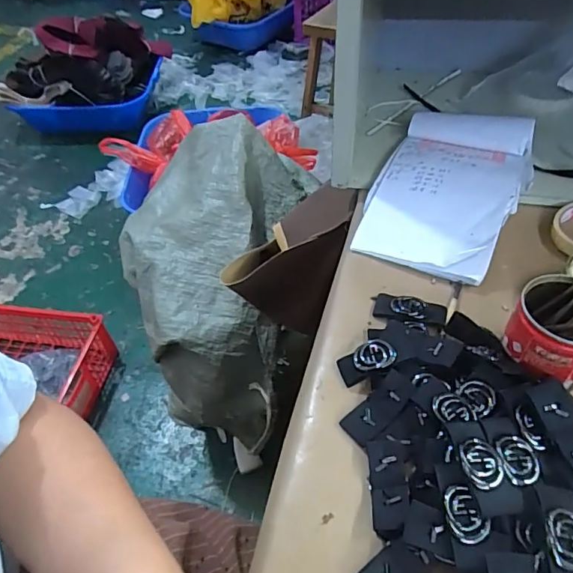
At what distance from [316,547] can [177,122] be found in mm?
1588

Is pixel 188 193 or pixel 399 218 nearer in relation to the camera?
pixel 399 218

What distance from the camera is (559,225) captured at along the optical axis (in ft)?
1.62

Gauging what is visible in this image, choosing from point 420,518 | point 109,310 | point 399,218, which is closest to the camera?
point 420,518

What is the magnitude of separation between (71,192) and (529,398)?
1.94m

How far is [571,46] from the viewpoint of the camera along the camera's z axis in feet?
2.09

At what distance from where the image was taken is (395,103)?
2.205 ft

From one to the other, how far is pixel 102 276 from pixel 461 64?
1199 mm

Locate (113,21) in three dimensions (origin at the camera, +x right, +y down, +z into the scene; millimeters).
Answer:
(-829, -1271, 2283)

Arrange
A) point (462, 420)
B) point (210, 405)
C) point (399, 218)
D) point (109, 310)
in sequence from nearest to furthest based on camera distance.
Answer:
1. point (462, 420)
2. point (399, 218)
3. point (210, 405)
4. point (109, 310)

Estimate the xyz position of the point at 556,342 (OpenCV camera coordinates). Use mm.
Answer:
(187, 39, 337)

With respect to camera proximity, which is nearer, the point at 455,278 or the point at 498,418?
the point at 498,418

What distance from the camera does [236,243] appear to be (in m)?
0.91

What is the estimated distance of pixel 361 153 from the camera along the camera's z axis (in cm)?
60.3

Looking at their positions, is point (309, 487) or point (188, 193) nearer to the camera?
point (309, 487)

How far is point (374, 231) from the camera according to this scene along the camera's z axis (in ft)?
1.65

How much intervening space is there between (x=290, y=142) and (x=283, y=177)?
615mm

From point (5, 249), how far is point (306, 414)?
1.69m

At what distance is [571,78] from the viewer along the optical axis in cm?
55.7

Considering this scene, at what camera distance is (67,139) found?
2.28 m

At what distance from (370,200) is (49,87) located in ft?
7.17

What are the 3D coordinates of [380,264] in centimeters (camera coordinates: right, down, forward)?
(9.3, -2.1, 47.4)

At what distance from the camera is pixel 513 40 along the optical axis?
0.71 meters
